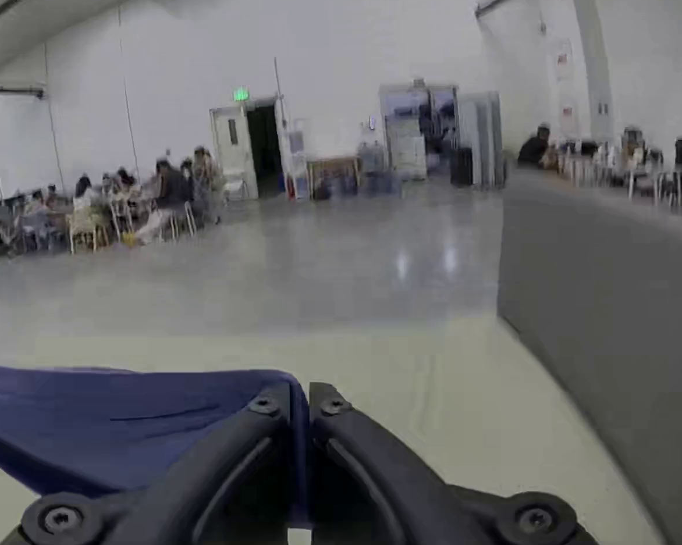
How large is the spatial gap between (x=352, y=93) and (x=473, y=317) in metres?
5.081

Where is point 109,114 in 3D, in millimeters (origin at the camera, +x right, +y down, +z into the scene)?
(-4368, -2987, 4728)

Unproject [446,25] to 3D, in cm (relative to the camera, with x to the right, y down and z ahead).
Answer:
(203.8, -429.3, 462.3)

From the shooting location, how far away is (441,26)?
4631 millimetres

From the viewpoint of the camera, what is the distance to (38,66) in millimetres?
4040

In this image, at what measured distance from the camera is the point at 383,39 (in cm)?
470.8

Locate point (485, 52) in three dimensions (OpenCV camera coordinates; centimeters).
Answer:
(278.8, -387.7, 480.5)

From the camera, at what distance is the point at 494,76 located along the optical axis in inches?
195.34

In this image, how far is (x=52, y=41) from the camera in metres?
3.907

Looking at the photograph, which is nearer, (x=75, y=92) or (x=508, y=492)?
(x=508, y=492)

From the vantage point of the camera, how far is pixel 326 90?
4.991m

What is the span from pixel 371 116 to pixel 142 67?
14.262ft

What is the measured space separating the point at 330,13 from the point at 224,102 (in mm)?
2454

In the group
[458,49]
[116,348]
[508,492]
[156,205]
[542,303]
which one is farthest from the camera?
[458,49]

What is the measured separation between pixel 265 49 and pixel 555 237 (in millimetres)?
5688

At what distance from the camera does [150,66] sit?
451.4 cm

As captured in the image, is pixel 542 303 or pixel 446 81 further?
pixel 446 81

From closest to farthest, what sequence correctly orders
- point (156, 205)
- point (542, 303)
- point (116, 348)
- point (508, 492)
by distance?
point (508, 492) → point (542, 303) → point (116, 348) → point (156, 205)

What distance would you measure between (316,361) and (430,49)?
231.20 inches

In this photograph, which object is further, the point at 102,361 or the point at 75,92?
the point at 75,92

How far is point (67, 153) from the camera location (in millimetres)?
4875

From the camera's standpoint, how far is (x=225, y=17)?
14.285 ft

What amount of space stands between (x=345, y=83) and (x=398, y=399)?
17.873 feet
